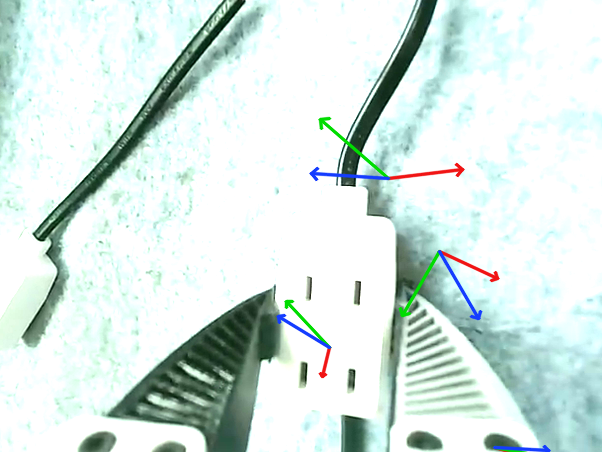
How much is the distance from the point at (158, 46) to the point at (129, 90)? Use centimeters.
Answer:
Around 1.9 cm
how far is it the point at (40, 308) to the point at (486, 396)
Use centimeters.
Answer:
Around 18.6 cm
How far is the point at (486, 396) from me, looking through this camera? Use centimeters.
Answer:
Around 8.3 cm
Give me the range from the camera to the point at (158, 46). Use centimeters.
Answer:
Around 15.1 cm
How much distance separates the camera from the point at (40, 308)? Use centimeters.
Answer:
Around 19.5 cm
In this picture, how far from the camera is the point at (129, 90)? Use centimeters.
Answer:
Around 15.9 cm
